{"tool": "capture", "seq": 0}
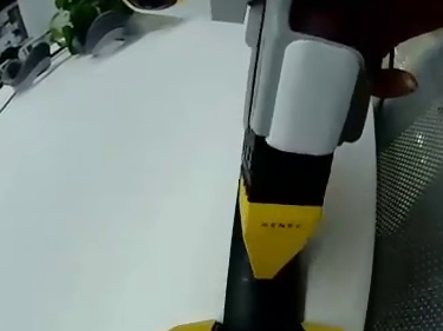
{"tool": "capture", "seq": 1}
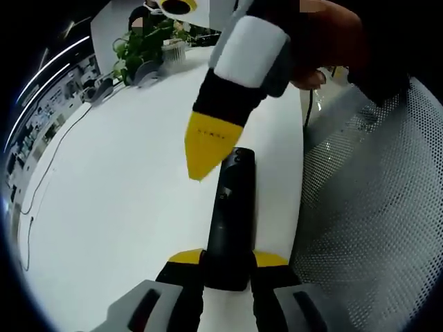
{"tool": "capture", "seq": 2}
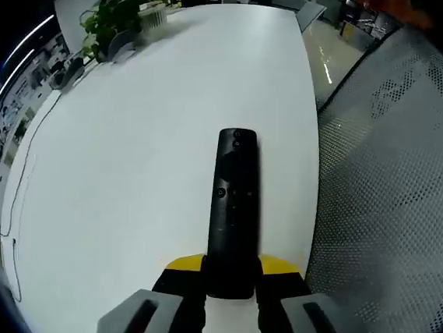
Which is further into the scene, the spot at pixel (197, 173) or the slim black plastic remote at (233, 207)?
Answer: The spot at pixel (197, 173)
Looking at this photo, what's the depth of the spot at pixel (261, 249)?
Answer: 121 millimeters
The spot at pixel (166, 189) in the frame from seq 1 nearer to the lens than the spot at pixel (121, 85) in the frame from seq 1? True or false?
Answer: True
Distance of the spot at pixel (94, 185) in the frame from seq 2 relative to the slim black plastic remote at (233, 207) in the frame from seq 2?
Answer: 175 millimeters
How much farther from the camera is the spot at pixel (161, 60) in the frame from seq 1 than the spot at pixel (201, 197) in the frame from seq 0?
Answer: 191 millimeters
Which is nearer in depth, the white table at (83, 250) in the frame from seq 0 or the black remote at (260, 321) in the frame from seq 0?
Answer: The black remote
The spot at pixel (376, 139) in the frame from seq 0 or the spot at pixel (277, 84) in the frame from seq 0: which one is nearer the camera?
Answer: The spot at pixel (277, 84) in the frame from seq 0
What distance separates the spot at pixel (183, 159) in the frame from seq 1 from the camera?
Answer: 182 millimeters
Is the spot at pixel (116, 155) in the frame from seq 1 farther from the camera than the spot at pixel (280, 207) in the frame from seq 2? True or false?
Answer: True
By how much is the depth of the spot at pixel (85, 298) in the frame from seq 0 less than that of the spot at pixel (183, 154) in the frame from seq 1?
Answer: 53 millimeters
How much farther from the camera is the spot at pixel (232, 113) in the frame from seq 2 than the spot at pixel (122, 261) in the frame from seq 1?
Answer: 80 millimeters
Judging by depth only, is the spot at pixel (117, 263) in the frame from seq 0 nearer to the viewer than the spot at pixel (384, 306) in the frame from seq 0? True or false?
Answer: False
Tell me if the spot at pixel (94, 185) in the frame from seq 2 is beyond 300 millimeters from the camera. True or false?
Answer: False
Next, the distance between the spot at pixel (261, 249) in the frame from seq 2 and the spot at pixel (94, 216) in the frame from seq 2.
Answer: 183 millimeters
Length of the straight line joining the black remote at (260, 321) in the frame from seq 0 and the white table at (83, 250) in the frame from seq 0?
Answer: 138 millimeters
